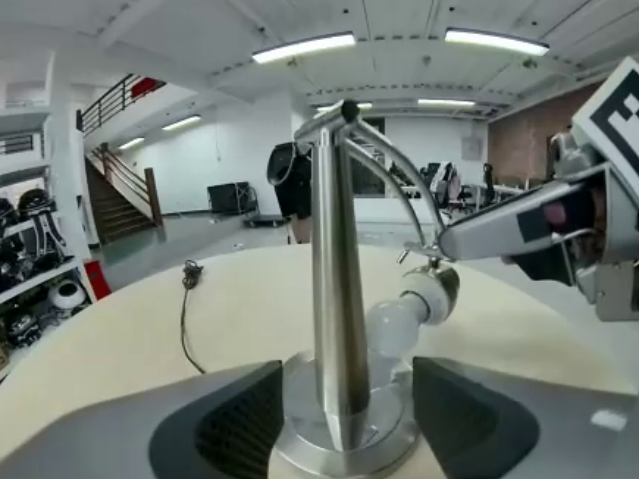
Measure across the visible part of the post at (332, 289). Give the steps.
Real span ≈ 2.9 cm
Edges: (315, 291), (361, 287)
Span in the image = sqrt((361 - 315)^2 + (291 - 287)^2) = 46 px
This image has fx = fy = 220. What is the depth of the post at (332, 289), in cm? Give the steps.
Distance = focal length * real span / span in the image = 220 * 2.9 / 46 = 13.9 cm
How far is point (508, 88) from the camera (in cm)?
337.2
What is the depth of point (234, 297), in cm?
40.9
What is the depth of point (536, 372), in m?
0.202
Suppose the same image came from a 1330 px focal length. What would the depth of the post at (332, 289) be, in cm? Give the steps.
Distance = focal length * real span / span in the image = 1330 * 2.9 / 46 = 83.8 cm
